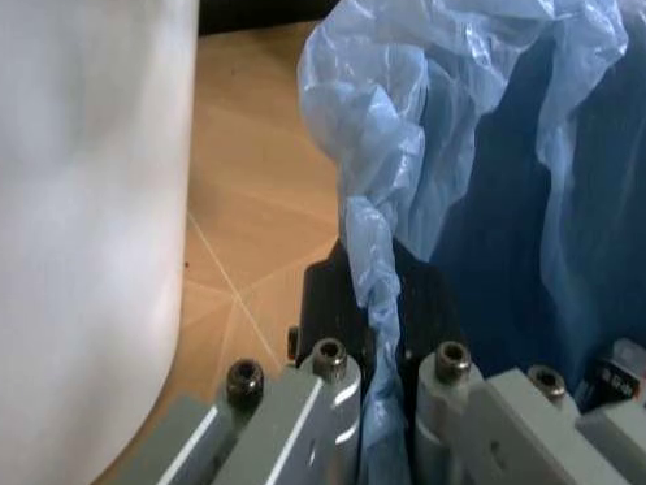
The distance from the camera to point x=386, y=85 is 11 cm.
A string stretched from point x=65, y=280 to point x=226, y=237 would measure 32 cm.
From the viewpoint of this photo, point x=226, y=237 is 54 cm away.
